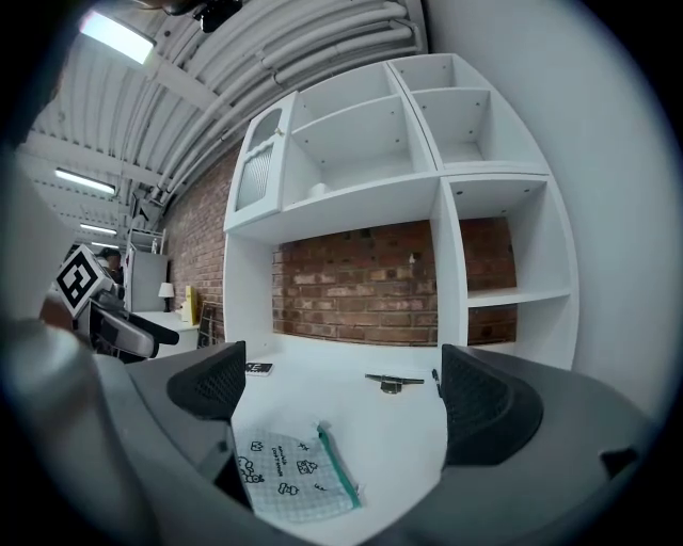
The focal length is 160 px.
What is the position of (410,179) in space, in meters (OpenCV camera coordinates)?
(0.145, -0.190, 0.297)

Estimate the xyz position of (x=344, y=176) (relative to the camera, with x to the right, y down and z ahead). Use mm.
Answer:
(14, -402, 633)

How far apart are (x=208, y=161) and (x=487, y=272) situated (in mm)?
2762

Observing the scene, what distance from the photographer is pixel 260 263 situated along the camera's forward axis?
2.240 ft

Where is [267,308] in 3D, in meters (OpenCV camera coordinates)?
(-0.341, 0.178, 0.699)

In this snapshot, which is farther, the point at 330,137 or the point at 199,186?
the point at 199,186

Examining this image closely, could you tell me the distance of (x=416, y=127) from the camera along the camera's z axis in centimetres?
29.8

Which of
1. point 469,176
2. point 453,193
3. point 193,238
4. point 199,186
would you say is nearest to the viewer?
point 469,176

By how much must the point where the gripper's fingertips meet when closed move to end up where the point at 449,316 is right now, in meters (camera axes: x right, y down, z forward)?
(0.251, 0.050, 0.208)

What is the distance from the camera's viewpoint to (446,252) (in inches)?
12.65

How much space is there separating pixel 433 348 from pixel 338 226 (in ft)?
1.71

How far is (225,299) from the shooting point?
1.687ft

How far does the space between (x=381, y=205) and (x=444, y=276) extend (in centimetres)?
24.7

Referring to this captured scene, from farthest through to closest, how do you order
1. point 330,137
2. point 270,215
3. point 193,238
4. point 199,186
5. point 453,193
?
point 199,186 → point 193,238 → point 330,137 → point 270,215 → point 453,193

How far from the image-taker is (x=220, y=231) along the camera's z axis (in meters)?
1.11

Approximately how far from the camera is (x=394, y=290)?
59.2 centimetres

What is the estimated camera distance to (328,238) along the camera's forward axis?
717 mm

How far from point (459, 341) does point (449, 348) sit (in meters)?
0.25

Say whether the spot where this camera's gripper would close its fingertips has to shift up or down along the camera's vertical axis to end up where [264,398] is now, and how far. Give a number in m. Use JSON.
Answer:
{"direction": "down", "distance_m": 0.279}

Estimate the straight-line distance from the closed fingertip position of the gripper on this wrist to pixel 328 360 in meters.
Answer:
0.55

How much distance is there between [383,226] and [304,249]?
379mm

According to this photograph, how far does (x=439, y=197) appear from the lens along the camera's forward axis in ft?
1.04

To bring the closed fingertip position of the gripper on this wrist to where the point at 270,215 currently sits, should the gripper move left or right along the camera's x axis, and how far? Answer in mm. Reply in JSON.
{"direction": "left", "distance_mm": 204}

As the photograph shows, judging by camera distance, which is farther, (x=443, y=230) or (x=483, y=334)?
(x=483, y=334)

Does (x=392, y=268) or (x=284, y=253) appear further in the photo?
(x=284, y=253)

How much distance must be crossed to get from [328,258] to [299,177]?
0.35m

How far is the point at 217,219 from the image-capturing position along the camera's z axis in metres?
1.16
